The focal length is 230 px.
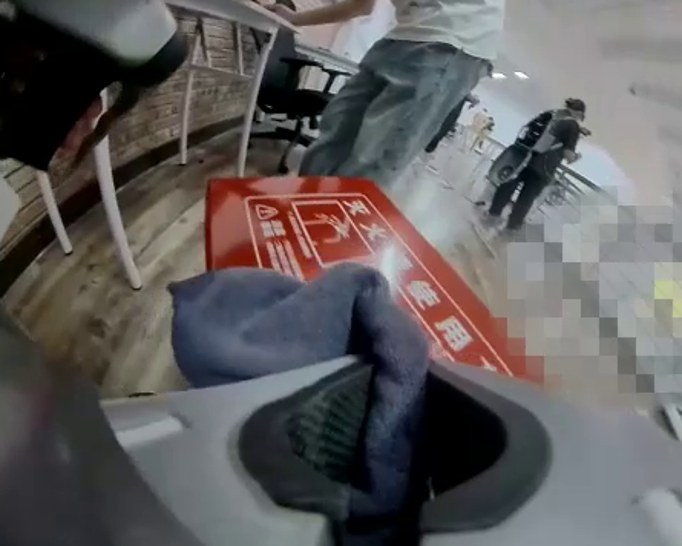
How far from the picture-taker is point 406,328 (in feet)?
0.328

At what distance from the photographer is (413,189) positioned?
188.3 cm

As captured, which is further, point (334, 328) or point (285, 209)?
point (285, 209)

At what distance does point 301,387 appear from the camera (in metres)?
0.080

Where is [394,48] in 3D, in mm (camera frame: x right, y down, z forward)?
(102, -560, 412)

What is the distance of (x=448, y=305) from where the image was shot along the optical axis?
16.6 centimetres

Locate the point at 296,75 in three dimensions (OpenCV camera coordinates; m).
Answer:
(-0.306, -1.068, 1.042)

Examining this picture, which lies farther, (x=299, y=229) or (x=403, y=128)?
(x=403, y=128)

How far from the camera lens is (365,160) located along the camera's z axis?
60.4cm

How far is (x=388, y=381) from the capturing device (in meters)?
0.093

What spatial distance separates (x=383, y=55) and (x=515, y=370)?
71.9 centimetres

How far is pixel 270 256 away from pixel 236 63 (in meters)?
1.097

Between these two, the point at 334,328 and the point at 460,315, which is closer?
the point at 334,328

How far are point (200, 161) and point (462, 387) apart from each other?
154.6cm

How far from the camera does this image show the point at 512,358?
14.1cm

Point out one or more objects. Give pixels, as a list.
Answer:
- blue cloth (276, 321)

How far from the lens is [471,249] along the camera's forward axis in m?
1.435

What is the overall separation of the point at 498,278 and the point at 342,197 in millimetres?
1455
